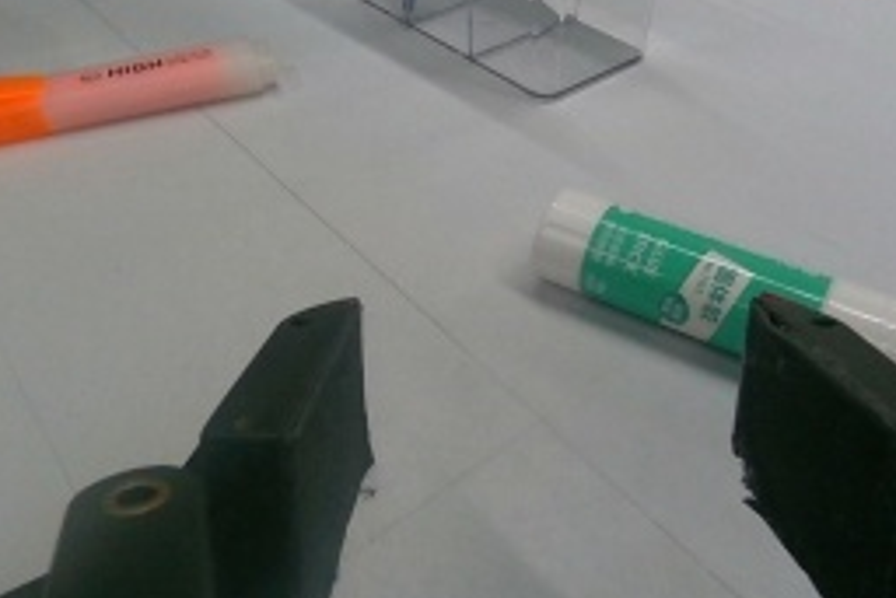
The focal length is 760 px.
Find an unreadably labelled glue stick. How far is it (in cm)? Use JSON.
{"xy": [638, 264], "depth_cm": 18.8}
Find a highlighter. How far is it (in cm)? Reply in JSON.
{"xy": [8, 110], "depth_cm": 25.6}
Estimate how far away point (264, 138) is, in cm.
26.5
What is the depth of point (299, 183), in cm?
24.6
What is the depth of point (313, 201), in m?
0.240
